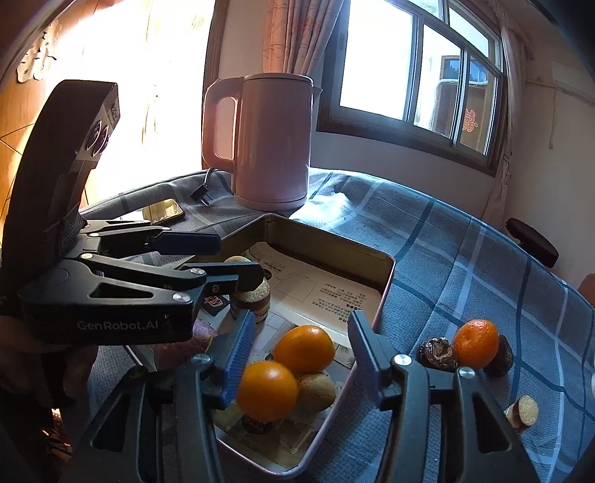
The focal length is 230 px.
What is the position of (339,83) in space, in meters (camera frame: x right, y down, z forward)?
(0.198, -0.862, 0.886)

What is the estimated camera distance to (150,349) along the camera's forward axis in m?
0.141

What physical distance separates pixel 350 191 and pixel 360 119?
93.9 cm

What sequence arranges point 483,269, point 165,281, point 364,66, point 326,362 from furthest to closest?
point 364,66
point 483,269
point 326,362
point 165,281

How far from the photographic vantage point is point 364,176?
1.337ft

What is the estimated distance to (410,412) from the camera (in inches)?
1.95

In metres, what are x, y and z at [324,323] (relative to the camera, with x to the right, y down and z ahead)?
(0.021, 0.057, 0.190)

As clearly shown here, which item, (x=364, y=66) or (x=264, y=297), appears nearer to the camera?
(x=264, y=297)

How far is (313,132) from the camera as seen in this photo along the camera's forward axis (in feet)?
3.263

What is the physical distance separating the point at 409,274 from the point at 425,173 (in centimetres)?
139.1

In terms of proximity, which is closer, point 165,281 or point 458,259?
point 165,281

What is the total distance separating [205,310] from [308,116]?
0.321 m

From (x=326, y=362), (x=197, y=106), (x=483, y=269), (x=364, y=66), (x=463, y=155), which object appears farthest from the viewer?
(x=463, y=155)

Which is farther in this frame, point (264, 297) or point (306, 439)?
point (264, 297)

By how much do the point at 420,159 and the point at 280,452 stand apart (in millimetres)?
1564

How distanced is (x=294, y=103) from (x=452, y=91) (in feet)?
5.529

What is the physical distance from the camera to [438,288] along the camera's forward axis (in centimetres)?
24.2

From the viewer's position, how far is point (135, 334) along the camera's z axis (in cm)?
6.4

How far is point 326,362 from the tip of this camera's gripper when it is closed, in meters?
0.037

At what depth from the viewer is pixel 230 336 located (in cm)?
9.1

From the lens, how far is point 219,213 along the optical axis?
1.116ft

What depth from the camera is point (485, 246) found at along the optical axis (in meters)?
0.268

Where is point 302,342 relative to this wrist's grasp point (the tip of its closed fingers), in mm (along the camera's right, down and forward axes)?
(1, 18, 9)

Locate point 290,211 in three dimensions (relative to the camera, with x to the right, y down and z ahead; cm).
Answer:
(-1.5, -7.2, 36.9)

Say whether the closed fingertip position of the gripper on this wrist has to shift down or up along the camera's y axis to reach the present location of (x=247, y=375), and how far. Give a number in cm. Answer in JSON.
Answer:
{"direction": "down", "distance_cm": 2.7}

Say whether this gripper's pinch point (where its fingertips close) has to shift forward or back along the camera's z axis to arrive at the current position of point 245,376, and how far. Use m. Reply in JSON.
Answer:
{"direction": "back", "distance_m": 0.022}

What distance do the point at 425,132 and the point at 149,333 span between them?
1.659 m
